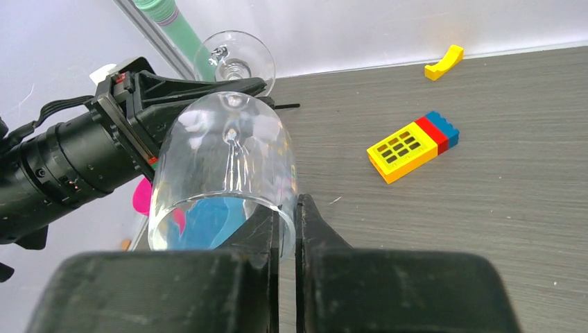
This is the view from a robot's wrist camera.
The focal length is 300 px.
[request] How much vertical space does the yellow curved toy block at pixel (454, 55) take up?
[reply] ~2.4 cm
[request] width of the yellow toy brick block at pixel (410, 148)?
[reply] ~7.0 cm
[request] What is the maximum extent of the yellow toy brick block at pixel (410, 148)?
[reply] ~10.1 cm
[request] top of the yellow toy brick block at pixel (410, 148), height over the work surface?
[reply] ~3.4 cm
